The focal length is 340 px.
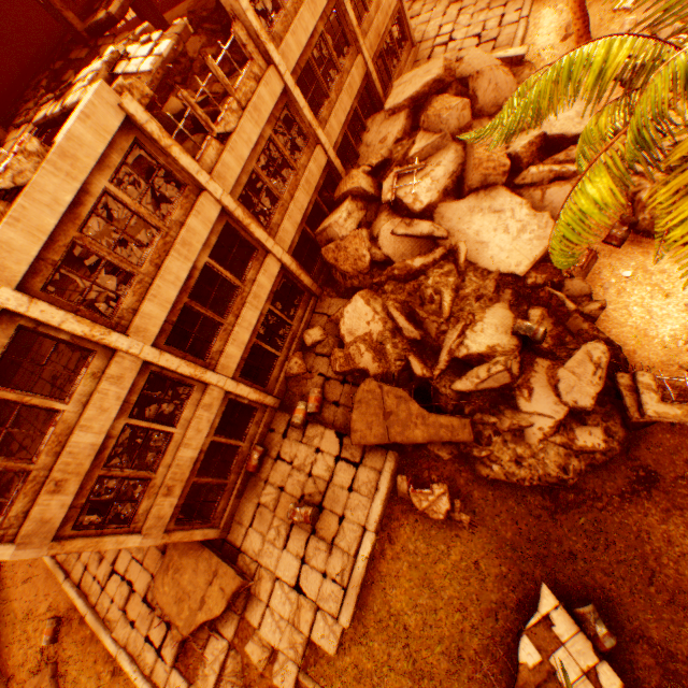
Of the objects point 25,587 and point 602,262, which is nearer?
point 602,262

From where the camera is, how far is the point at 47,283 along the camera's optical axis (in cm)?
736

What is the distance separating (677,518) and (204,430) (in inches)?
505

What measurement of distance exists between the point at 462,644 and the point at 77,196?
14.1 m

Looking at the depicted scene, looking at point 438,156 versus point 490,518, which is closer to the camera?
point 490,518

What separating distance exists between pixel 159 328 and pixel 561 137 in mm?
14642

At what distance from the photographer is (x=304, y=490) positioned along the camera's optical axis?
11.9m

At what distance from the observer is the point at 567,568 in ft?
29.1

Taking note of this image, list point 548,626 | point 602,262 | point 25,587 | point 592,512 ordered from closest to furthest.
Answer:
point 548,626 < point 592,512 < point 602,262 < point 25,587

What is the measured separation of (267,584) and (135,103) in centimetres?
1402

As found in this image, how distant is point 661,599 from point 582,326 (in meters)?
6.85

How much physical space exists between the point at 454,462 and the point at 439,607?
3.73 meters

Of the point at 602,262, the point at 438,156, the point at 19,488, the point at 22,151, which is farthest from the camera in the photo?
the point at 438,156

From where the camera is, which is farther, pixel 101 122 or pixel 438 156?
pixel 438 156

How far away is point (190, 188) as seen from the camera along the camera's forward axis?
9.57 meters

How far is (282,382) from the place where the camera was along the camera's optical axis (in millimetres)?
13859

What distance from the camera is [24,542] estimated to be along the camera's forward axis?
7.61 metres

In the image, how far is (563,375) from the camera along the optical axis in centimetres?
946

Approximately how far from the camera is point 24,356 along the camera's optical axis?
36.9 feet

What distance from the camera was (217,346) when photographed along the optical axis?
1116 cm

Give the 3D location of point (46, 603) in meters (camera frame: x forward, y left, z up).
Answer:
(15.95, 13.78, -12.04)

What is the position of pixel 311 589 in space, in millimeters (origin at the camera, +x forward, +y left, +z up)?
(10602, 1010, -7570)

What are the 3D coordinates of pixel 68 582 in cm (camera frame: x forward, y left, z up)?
(1520, 1219, -1052)
